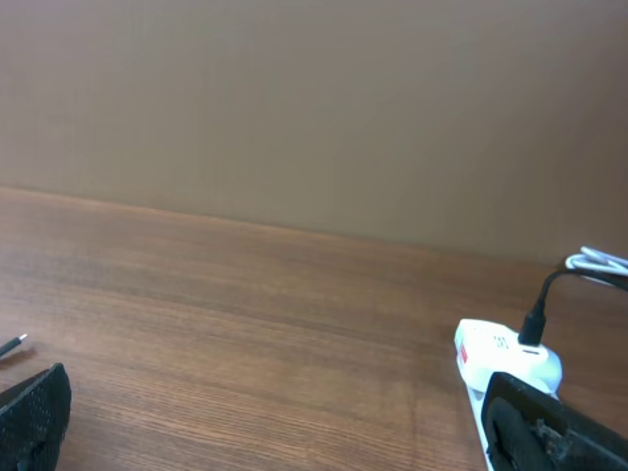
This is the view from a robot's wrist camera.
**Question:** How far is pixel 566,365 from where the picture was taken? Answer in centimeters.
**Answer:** Relative to the camera, pixel 566,365 sits at a depth of 42.2 cm.

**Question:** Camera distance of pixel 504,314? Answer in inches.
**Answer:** Pixel 504,314 is at a depth of 19.3 in.

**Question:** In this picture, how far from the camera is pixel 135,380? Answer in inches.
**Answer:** In this image, the depth of pixel 135,380 is roughly 13.0 in.

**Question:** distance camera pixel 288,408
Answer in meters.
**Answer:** The distance between the lens and pixel 288,408 is 0.328 m.

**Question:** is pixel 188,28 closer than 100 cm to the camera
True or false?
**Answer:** true

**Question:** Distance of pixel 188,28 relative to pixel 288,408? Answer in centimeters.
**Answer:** In the real scene, pixel 288,408 and pixel 188,28 are separated by 47.4 cm, point to point.

